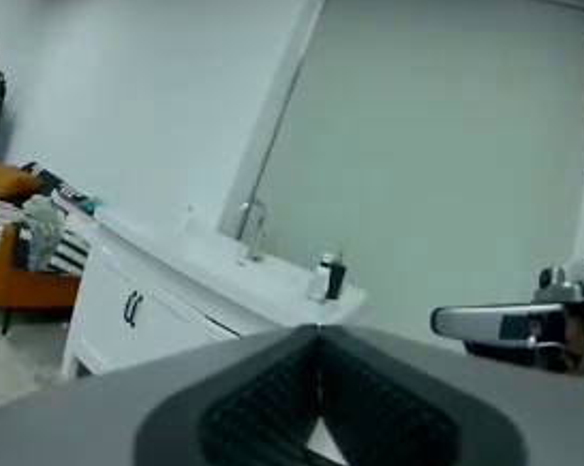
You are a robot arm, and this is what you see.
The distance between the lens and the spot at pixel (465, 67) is 1305 mm.
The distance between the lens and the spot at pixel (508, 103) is 1226 mm.
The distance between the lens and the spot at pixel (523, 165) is 1201 mm.
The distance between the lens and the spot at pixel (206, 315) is 1004 mm.
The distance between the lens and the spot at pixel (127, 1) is 2218 mm.
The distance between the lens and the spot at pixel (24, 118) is 2677 mm.
